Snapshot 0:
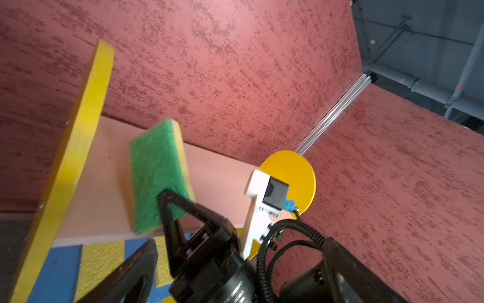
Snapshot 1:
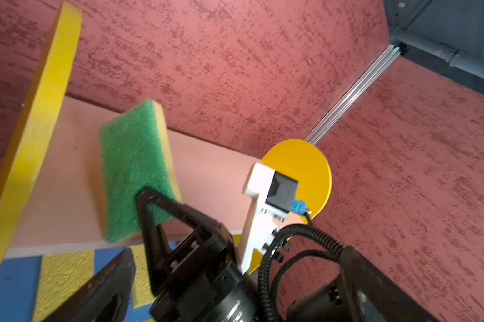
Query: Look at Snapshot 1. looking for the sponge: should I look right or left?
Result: Left.
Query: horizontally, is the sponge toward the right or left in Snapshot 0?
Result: Left.
